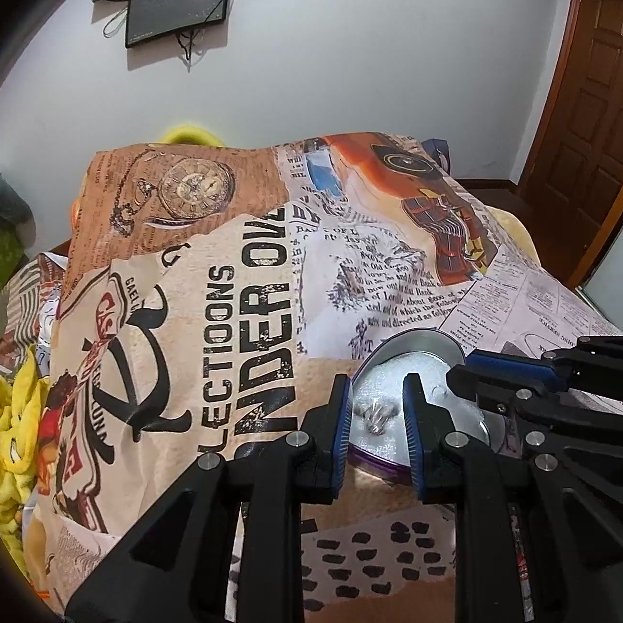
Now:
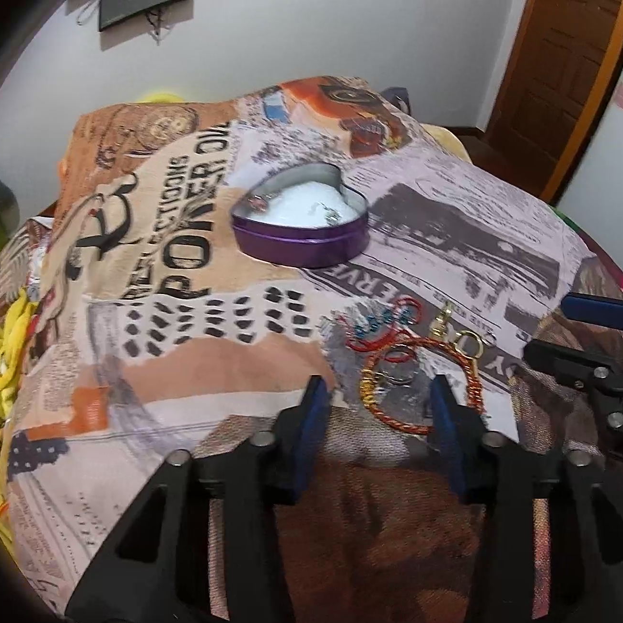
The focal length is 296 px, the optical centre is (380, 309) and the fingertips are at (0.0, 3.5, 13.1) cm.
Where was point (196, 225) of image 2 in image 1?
[274, 424]
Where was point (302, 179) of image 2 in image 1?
[406, 349]
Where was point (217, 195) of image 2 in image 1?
[295, 372]
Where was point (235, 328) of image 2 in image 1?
[366, 579]
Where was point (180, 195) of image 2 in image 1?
[232, 342]
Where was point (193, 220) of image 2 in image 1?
[269, 416]
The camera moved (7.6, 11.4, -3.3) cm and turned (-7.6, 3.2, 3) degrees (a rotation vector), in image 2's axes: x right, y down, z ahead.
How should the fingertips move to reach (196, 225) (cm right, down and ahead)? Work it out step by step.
In image 1: (274, 424)
Lens distortion: too large to triangulate
Estimated depth ≈ 19.0 cm
Right of the camera ≈ -14.2 cm
Down from the camera ≈ -6.5 cm
Offset = (right, down, depth) − fingertips = (-14.2, -6.5, 19.0) − (0.0, 3.5, 13.1) = (-14.2, -10.0, 5.9) cm
If I closed now, would that point be between the fingertips? no
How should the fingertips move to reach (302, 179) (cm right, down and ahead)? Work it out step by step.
In image 1: (406, 349)
Lens distortion: too large to triangulate
Estimated depth ≈ 23.4 cm
Right of the camera ≈ -6.8 cm
Down from the camera ≈ -11.3 cm
Offset = (right, down, depth) − fingertips = (-6.8, -11.3, 23.4) − (0.0, 3.5, 13.1) = (-6.8, -14.8, 10.3) cm
If I closed now, would that point be between the fingertips? no
